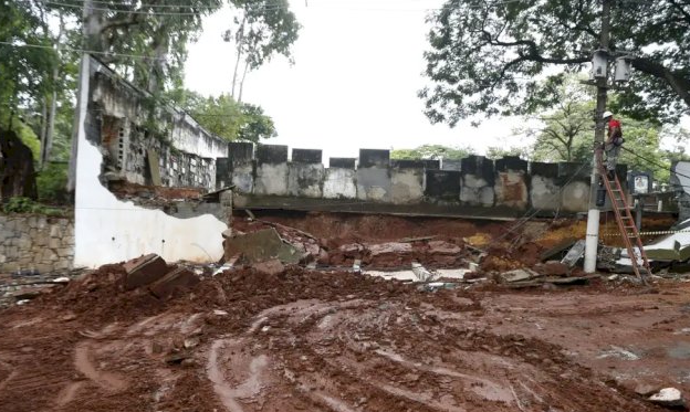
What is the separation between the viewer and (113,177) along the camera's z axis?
9.88m

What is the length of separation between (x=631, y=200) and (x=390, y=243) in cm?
750

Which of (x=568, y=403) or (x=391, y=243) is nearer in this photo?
(x=568, y=403)

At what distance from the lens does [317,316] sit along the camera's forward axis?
239 inches

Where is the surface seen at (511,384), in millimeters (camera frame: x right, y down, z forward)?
(1433, 1540, 3636)

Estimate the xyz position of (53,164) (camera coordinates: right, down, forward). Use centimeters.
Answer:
(-1009, -146, 1544)

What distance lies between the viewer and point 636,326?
5.24 m

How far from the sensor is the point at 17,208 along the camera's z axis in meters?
9.93

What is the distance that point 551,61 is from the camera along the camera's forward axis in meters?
11.6

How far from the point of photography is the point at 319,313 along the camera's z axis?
6.26m

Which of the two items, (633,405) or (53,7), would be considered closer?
(633,405)

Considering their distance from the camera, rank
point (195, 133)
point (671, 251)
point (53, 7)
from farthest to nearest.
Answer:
point (195, 133), point (53, 7), point (671, 251)

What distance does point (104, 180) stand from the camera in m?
9.74

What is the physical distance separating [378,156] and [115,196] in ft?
23.3

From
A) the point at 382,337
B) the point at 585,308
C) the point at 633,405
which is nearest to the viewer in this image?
the point at 633,405

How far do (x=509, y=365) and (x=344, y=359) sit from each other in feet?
5.28

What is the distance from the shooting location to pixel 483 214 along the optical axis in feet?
42.1

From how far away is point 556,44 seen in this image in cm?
1164

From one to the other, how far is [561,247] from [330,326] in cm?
717

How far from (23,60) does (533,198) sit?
45.6 feet

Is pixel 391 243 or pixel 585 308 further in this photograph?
pixel 391 243

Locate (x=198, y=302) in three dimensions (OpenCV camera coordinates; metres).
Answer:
(-2.25, 1.49, 6.76)

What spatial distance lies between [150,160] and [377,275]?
704 cm
